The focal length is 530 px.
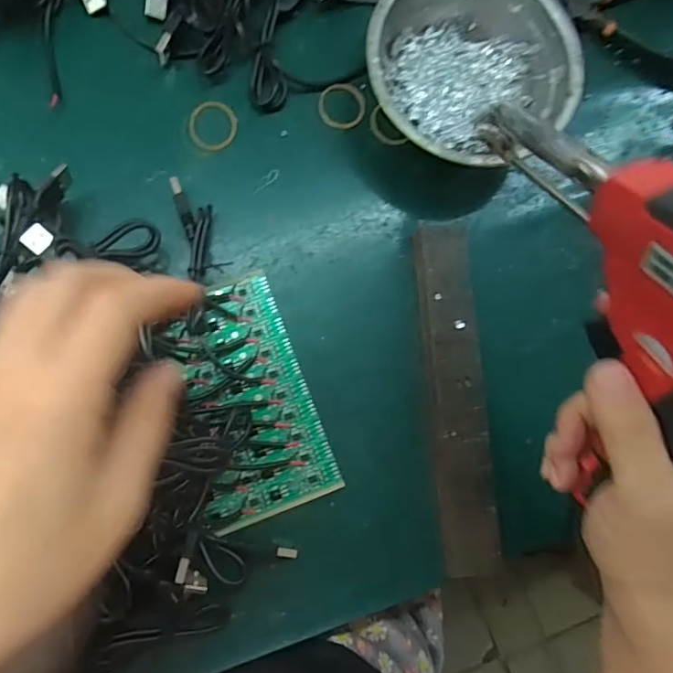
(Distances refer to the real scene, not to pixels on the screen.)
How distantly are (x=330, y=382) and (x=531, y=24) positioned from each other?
253 mm

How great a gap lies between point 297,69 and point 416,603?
0.454m

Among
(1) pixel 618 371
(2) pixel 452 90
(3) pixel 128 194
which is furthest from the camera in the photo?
(2) pixel 452 90

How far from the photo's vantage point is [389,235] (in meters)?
0.345

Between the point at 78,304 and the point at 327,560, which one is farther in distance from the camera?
the point at 327,560

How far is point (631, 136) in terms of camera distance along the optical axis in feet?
1.245

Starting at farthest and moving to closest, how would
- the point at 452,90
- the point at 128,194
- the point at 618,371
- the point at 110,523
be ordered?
the point at 452,90, the point at 128,194, the point at 618,371, the point at 110,523

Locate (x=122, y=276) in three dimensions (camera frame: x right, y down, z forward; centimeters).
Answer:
(-7.8, -2.1, 18.5)

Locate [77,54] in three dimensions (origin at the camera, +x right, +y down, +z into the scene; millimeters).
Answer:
(-162, -174, 324)

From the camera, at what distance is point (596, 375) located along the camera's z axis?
217mm

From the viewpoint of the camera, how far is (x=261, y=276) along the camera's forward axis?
32.5 centimetres

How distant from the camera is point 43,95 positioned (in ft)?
1.039

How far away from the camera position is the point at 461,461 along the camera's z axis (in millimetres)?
315

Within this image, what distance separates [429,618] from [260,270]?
0.376 metres

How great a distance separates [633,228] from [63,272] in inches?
8.01

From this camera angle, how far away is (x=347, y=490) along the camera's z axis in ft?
1.030

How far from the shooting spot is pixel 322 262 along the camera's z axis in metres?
0.336

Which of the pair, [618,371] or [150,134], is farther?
[150,134]

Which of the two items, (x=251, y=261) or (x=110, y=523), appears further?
(x=251, y=261)

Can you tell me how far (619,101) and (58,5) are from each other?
367 mm

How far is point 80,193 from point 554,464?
305 millimetres

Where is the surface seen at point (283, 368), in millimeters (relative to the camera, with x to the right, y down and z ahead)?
(-33, 20, 318)

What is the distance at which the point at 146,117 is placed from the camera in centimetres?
32.8
